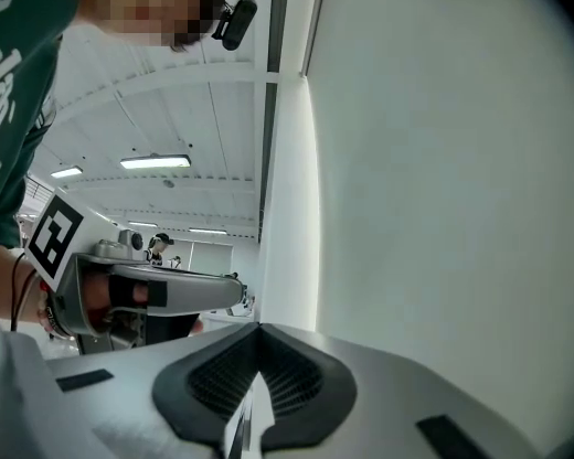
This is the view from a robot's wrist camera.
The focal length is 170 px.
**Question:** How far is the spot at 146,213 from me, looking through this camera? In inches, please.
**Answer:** 141.9 inches

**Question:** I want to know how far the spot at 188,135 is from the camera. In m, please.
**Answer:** 1.683 metres

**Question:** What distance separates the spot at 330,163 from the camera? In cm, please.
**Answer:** 54.8 centimetres

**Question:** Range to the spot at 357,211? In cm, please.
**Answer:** 37.5 centimetres

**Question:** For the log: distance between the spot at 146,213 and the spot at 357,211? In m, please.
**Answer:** 5.146 metres

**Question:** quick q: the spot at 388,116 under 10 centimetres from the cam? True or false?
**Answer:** False

